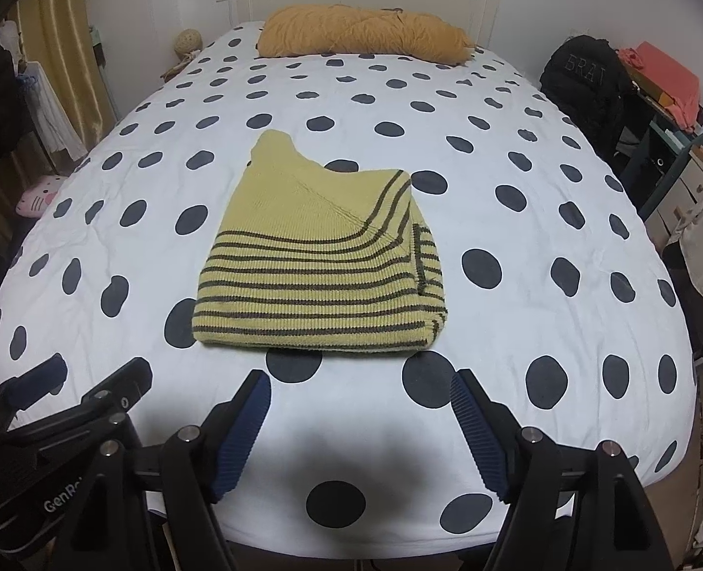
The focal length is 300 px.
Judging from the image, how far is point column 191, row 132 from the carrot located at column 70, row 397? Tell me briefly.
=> There isn't a carrot in this view.
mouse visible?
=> No
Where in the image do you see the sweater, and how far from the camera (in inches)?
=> column 324, row 271, 12.1 in
